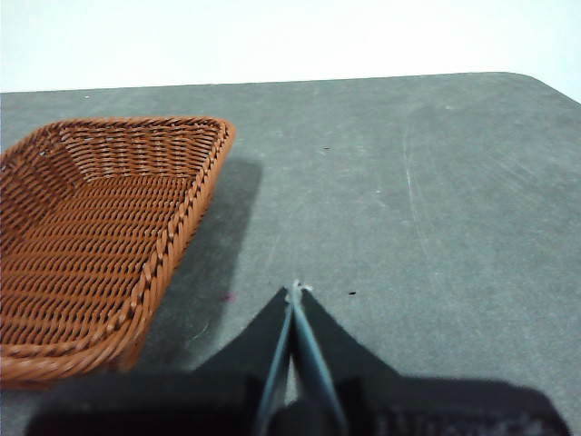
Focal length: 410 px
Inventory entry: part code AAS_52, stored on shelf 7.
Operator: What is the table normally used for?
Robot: It is used for putting things on or working at.
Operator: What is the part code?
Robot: The part code is AAS_52.
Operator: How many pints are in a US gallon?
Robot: There are 8 pints in a US gallon.
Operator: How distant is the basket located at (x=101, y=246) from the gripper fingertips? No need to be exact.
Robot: The basket located at (x=101, y=246) is located 0.24 m from the end effector's fingertips.
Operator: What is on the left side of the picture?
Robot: A brown wicker basket.
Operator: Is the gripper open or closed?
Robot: The gripper is closed.
